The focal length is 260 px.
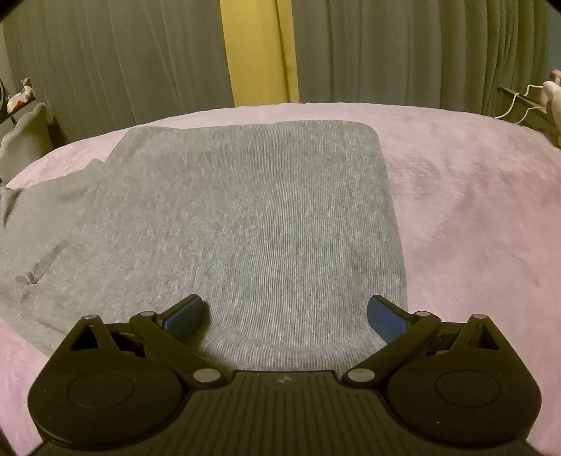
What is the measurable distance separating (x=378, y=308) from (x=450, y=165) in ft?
0.801

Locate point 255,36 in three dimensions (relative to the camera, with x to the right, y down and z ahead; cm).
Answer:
(-13.1, -82.1, 81.9)

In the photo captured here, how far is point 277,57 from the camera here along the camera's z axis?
887 mm

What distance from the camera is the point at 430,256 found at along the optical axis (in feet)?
0.602

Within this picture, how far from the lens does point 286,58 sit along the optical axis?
0.912 m

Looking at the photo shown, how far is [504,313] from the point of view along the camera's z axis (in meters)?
0.139

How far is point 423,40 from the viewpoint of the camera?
0.786 metres

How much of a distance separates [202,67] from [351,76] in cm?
65.4

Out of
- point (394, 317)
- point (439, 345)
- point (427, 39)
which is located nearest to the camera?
point (439, 345)

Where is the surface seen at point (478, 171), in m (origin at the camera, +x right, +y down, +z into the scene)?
(0.238, -0.084, 0.253)

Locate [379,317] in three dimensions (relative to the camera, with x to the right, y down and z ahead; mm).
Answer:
(43, 37, 114)

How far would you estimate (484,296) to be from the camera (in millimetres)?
152

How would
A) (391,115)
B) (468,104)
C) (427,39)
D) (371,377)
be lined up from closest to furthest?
(371,377), (391,115), (427,39), (468,104)

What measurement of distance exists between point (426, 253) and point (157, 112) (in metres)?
1.306

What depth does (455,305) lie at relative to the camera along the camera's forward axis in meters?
0.152

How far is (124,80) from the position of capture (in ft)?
3.020

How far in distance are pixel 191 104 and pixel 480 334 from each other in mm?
1277

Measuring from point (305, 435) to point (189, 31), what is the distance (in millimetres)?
1272

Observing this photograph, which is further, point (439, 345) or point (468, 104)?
point (468, 104)

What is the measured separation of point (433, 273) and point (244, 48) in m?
1.096

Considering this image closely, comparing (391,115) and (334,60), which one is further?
(334,60)

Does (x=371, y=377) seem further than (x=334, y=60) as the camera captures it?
No

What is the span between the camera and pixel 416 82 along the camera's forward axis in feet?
3.050
